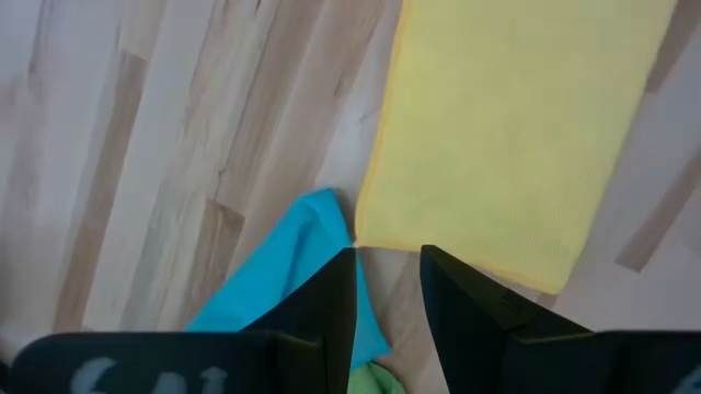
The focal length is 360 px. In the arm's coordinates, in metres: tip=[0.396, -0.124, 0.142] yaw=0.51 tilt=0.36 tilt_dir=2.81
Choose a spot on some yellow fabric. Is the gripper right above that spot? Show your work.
Yellow fabric: pixel (519, 72)
Spot straight below the gripper: (419, 211)
Gap right in the image ≈ 0.061 m
Gap up in the image ≈ 0.091 m
Image right, in the arm's axes = (cos(yaw), sin(yaw)) = (cos(0.51), sin(0.51)) = (0.873, 0.488)
Image up, in the arm's axes = (-sin(yaw), cos(yaw)) = (-0.488, 0.873)
Move = gap right × image right + gap up × image up = 0.061 × (0.873, 0.488) + 0.091 × (-0.488, 0.873) = (0.009, 0.109) m
Target = tip + move = (0.396, -0.124) + (0.009, 0.109) = (0.405, -0.015) m
Distance to move = √(0.009² + 0.109²) = 0.109 m
Lined up (within 0.02 m)? 0.109 ≥ 0.02, so no
